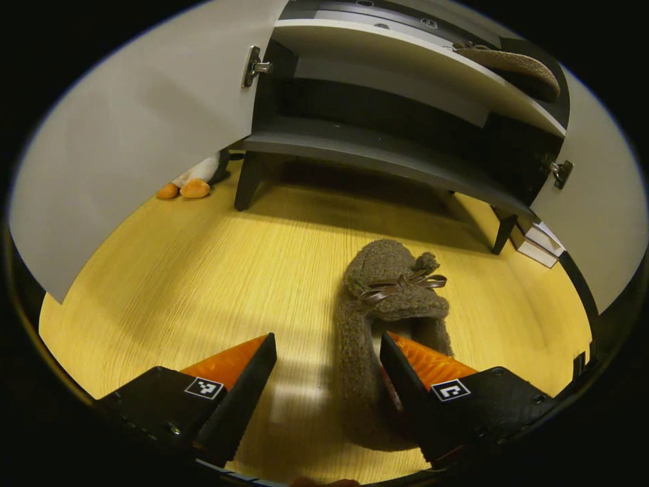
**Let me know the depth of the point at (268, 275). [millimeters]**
It's roughly 200 mm from the lens.

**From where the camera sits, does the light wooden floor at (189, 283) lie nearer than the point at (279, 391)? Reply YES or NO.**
NO

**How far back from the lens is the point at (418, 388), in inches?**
2.7 in.

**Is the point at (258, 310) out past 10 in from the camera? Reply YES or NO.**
NO

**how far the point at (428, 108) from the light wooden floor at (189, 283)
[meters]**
roughly 0.475 m

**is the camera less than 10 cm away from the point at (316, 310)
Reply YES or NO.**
NO

